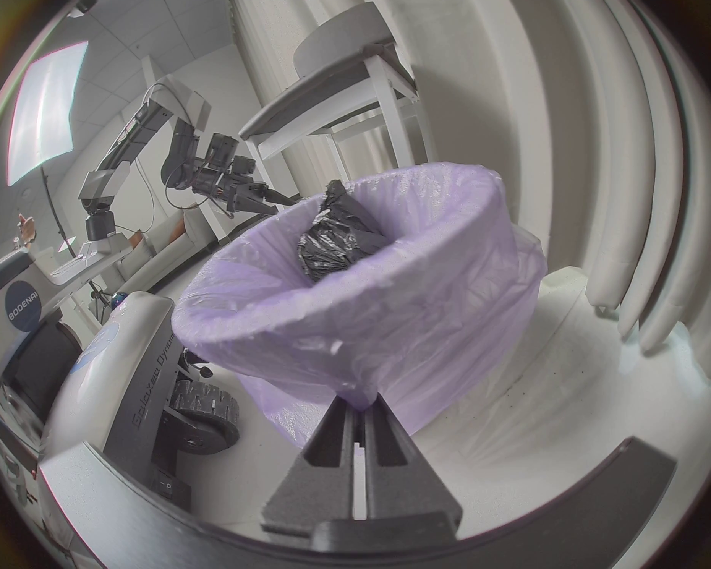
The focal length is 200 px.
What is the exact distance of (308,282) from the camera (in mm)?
226

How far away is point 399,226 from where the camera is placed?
0.669ft

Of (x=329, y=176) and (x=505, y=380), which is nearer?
(x=505, y=380)

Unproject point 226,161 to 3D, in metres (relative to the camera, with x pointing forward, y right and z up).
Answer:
(0.301, -0.245, 0.236)

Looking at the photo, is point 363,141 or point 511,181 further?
point 363,141

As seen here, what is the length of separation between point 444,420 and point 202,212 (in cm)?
271.6

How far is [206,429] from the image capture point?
0.603 feet

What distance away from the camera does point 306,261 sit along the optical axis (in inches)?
8.88

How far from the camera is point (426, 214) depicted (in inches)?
6.42

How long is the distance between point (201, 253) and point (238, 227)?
0.609 m

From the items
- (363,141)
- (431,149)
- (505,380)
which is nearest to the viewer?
(505,380)

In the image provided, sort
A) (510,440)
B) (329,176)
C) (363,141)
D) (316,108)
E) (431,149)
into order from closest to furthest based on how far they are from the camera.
(510,440) < (316,108) < (431,149) < (363,141) < (329,176)

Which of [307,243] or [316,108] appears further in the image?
[316,108]

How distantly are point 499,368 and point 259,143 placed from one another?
63.2cm

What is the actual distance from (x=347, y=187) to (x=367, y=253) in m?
0.089

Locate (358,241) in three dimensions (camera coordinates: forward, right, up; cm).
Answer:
(21.2, 0.3, 4.6)

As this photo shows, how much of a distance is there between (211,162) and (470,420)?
1.893ft

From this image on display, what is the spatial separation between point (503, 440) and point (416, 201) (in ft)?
0.883

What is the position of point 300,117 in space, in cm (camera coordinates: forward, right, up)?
(30.2, -10.4, 31.6)

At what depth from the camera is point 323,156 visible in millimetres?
1070

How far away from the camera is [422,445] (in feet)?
0.598

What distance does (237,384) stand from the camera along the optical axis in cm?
32.4

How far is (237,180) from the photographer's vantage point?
30.7cm
